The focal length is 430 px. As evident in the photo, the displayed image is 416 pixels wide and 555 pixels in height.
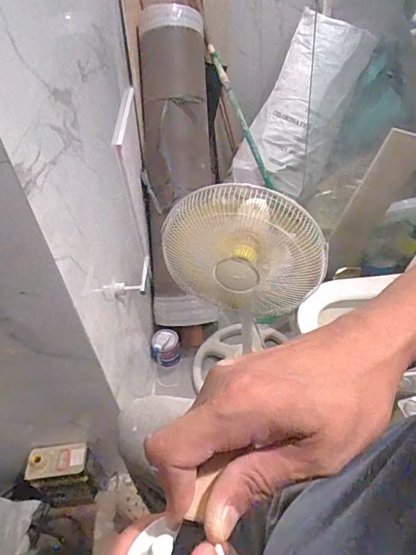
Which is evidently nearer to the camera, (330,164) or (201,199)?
(201,199)

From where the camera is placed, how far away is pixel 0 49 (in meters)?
0.656

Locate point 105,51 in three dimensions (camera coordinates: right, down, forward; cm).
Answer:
(-33.9, -75.0, 141.5)

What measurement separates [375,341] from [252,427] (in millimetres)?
89

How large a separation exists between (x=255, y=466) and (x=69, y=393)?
118.7 centimetres

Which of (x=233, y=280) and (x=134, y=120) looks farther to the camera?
(x=134, y=120)

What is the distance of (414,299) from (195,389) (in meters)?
1.565

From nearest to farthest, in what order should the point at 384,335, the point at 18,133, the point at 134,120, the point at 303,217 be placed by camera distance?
1. the point at 384,335
2. the point at 18,133
3. the point at 303,217
4. the point at 134,120

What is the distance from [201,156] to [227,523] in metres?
1.714

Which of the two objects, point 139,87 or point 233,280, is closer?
point 233,280

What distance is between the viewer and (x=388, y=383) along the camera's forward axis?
0.232 m

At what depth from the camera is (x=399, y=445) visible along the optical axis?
287mm

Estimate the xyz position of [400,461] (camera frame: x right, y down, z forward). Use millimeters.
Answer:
(125, 119, 281)

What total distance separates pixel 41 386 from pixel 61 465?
9.78 inches

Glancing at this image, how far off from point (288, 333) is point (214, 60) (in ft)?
3.868

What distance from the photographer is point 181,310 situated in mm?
1805

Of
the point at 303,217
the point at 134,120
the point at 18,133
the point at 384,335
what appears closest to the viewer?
the point at 384,335

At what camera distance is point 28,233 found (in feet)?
2.539

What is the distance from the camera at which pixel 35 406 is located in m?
1.281

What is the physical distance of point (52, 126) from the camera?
2.804 ft

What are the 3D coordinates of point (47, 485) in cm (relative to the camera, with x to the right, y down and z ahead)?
(-47.0, 60.9, 131.2)

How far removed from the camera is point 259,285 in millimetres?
1131

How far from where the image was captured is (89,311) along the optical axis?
3.590ft
